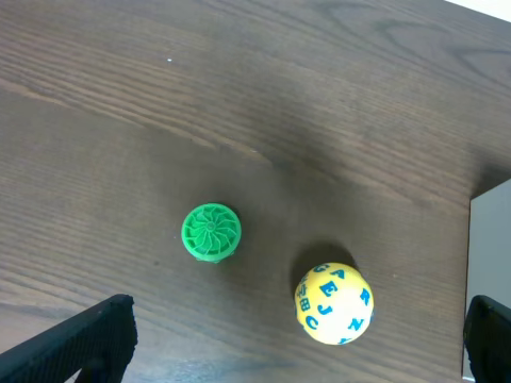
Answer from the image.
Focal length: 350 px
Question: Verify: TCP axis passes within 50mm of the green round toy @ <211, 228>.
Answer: no

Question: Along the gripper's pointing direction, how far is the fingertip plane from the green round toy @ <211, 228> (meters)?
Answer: 0.190m

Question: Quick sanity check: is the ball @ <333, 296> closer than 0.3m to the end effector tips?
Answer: yes

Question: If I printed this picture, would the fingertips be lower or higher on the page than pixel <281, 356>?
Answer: higher

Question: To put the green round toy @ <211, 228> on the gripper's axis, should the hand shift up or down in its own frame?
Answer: down

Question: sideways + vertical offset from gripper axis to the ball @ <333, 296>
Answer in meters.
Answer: right: 0.030m; down: 0.116m

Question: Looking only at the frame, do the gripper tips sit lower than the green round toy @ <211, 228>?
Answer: yes

